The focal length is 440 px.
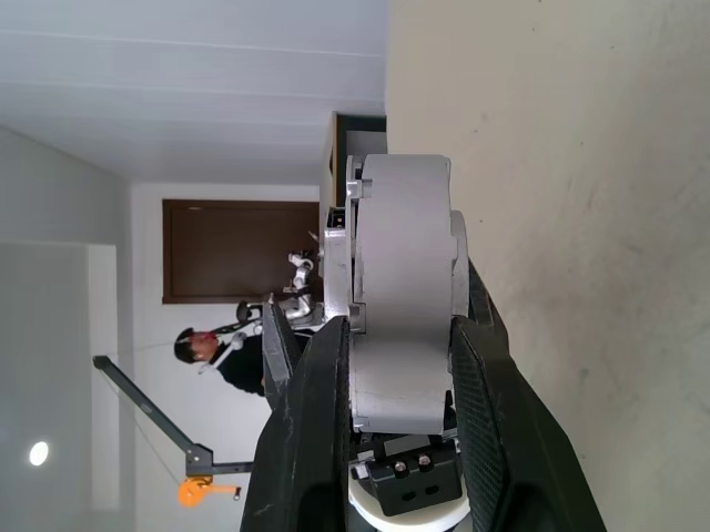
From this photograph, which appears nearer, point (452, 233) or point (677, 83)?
point (452, 233)

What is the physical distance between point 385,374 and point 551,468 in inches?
1.77

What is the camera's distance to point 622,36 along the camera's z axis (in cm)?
19.3

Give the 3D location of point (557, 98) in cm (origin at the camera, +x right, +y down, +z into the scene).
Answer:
(11.4, -9.1, 24.1)

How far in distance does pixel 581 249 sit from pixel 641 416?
8.2 centimetres

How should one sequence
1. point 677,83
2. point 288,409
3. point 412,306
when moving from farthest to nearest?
point 677,83 → point 412,306 → point 288,409

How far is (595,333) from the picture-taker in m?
0.213

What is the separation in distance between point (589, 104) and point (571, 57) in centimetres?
3.3

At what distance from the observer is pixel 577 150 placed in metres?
0.225

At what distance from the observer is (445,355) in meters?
0.100

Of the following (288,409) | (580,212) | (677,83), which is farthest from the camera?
(580,212)

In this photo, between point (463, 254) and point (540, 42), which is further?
point (540, 42)

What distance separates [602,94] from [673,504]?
178 millimetres

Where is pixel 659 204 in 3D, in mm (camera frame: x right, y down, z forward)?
(124, -23, 175)

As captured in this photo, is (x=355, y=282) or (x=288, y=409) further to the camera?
(x=355, y=282)

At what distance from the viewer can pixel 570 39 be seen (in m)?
0.228

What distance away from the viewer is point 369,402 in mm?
106

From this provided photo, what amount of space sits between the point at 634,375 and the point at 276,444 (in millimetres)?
185

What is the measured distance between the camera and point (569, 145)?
9.11 inches

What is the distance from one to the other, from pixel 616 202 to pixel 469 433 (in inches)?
6.52

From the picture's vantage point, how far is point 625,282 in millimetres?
194

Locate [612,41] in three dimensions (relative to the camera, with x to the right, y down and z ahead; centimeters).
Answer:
(12.0, -10.2, 19.9)

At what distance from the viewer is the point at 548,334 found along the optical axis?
252mm
